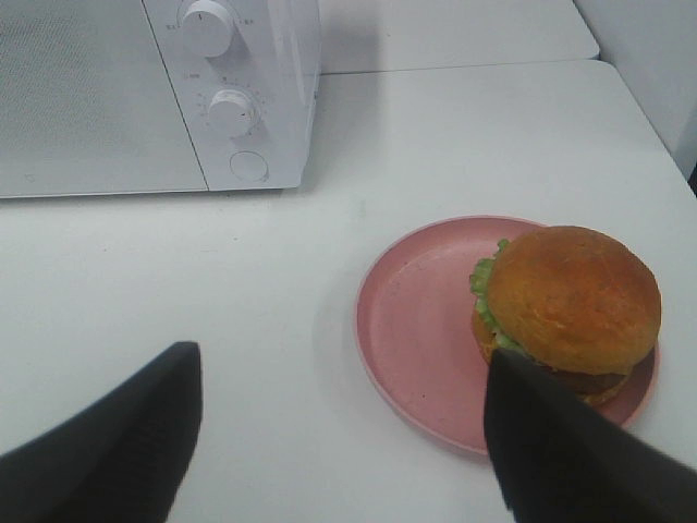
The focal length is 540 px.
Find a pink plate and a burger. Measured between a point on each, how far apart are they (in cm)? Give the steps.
Pink plate: at (414, 326), depth ≈ 42.1 cm
Burger: at (572, 300), depth ≈ 30.7 cm
Offset across the image ≈ 8.1 cm
Depth offset = 42.1 − 30.7 = 11.4 cm
Distance = √(offset across the image² + depth offset²) = √(8.1² + 11.4²) = 14.0 cm
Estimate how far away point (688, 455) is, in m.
0.35
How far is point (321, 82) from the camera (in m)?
0.68
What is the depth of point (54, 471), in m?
0.07
